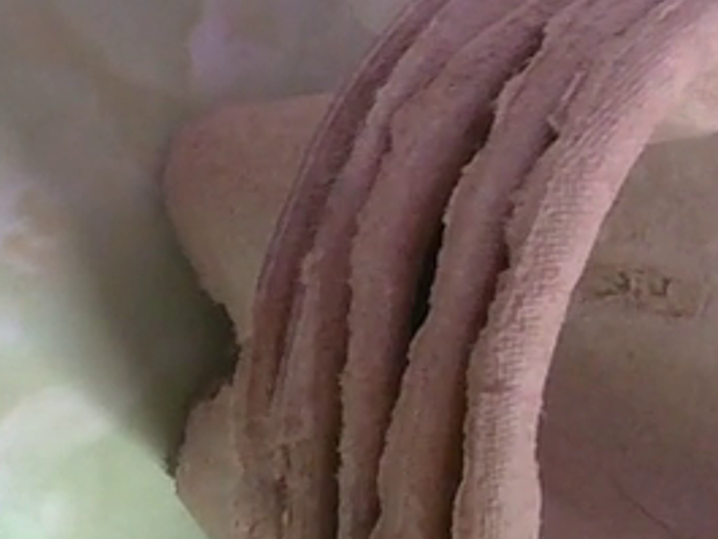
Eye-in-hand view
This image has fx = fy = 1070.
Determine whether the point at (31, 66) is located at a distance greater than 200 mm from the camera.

No

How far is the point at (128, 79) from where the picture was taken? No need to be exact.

Close to 132 mm.

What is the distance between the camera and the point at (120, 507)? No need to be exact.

That's 153 mm.

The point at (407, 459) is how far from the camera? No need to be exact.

Maybe 92 mm.

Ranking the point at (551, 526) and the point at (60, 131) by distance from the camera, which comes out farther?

the point at (551, 526)

